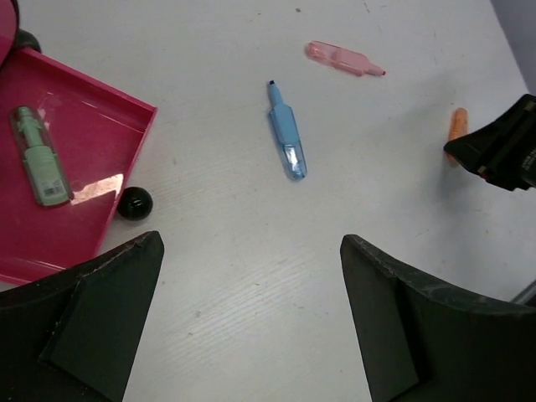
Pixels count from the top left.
How big is the sideways gap from the hand to the blue highlighter seen at 281,116, and which way?
right by 1.0 inches
How big is the sideways gap from the hand to the pink highlighter seen at 347,60, and which way?
right by 4.4 inches
Find the depth of the pink highlighter seen at 347,60.
16.3 inches
Robot, how far forward along the approach axis is the blue highlighter seen at 281,116 from your fingertips?
8.8 inches
